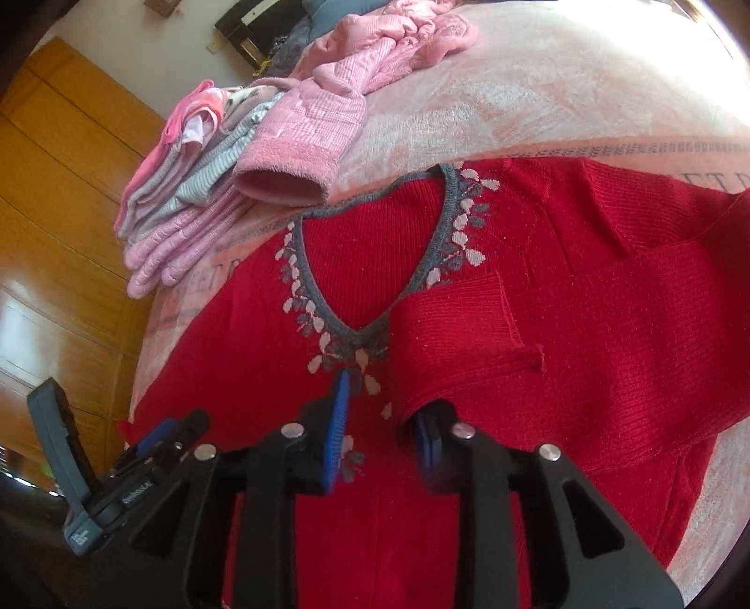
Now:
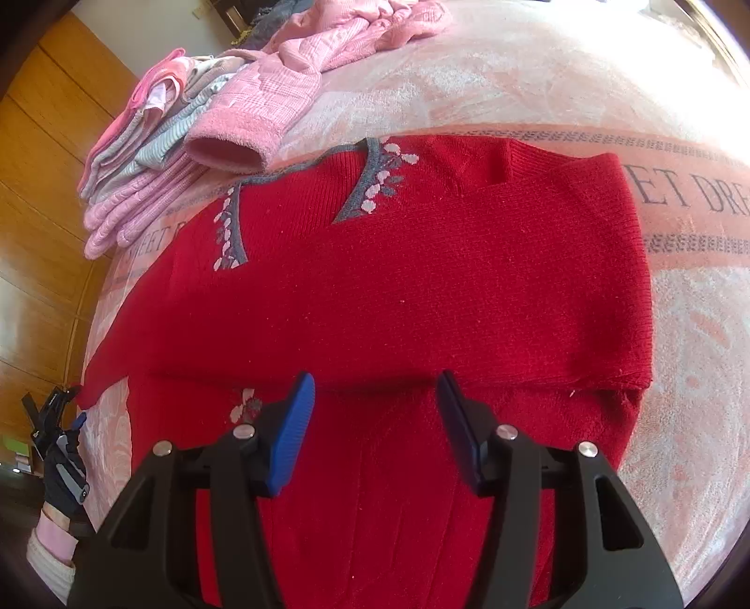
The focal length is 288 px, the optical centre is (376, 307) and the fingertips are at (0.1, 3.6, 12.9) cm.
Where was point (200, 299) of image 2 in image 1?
[270, 343]
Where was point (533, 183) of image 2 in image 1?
[618, 205]
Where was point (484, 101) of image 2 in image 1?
[542, 117]
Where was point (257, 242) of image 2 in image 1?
[333, 281]
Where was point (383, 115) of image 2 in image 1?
[445, 138]
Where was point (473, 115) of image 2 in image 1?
[537, 134]
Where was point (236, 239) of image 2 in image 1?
[307, 278]
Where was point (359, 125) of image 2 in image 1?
[422, 150]
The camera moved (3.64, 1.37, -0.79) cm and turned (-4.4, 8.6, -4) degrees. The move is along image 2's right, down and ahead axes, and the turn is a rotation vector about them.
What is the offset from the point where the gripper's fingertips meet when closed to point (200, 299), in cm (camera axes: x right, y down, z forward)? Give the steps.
Same point in image 1: (270, 343)
Lens distortion: too large to triangulate
Estimated depth ≈ 23.2 cm
Right of the camera ≈ -16.4 cm
Down from the camera ≈ -0.8 cm
Offset = (right, down, depth) - fingertips = (-16.4, -0.8, 23.2) - (0.1, 3.6, 12.9) = (-16.5, -4.4, 10.3) cm
Would closing now pinch that exact spot? no
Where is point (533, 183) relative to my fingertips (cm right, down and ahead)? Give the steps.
Same point in image 1: (618, 205)
Lens distortion: too large to triangulate
Estimated depth ≈ 14.4 cm
Right of the camera ≈ 9.5 cm
Down from the camera ≈ -7.5 cm
Offset = (right, down, depth) - fingertips = (9.5, -7.5, 14.4) - (0.1, 3.6, 12.9) = (9.4, -11.1, 1.5) cm
Would closing now pinch that exact spot? no
